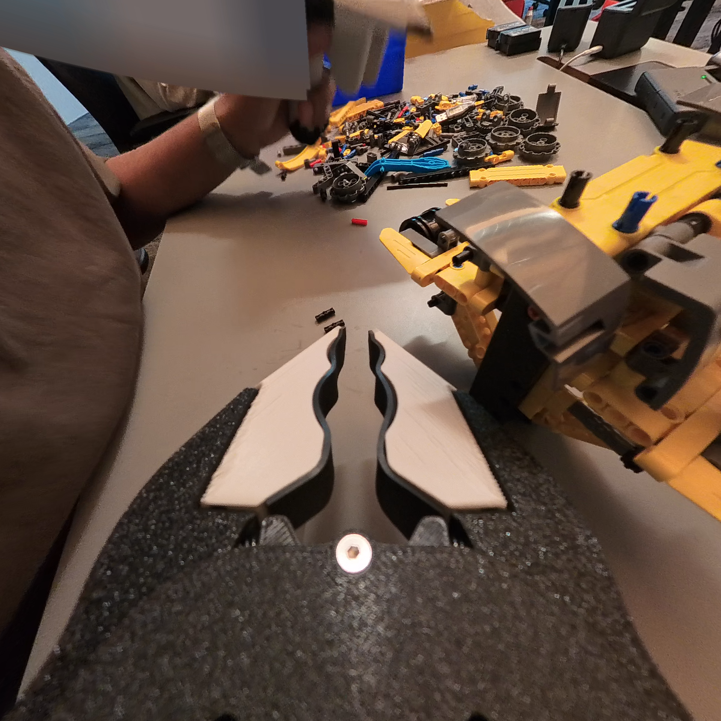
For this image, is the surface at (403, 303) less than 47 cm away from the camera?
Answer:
Yep
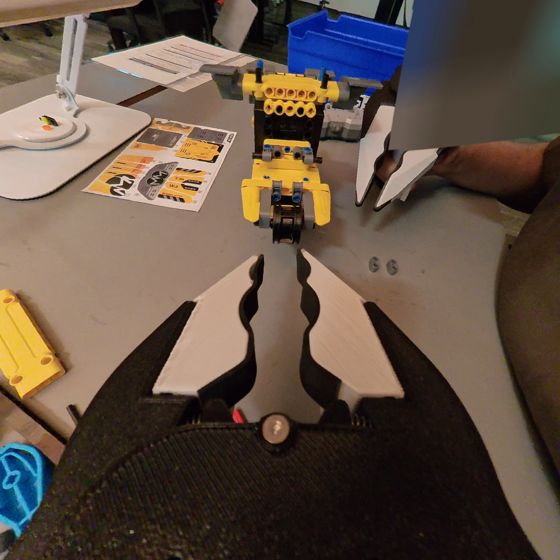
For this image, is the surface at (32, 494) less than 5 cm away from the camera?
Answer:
Nope
